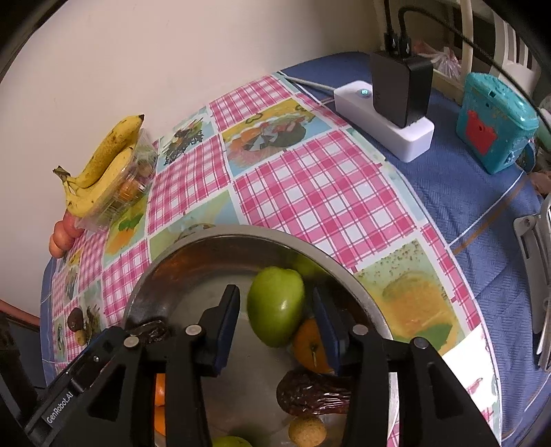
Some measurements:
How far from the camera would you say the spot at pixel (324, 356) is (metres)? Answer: I'd say 0.103 metres.
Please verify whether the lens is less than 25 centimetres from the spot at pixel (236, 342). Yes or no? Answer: yes
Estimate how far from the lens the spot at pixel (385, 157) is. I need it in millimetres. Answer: Around 157 millimetres.
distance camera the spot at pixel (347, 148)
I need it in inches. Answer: Depth: 6.9 inches.
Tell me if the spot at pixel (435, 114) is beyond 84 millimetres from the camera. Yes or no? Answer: yes
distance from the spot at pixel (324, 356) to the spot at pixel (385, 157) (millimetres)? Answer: Best guess: 162 millimetres.
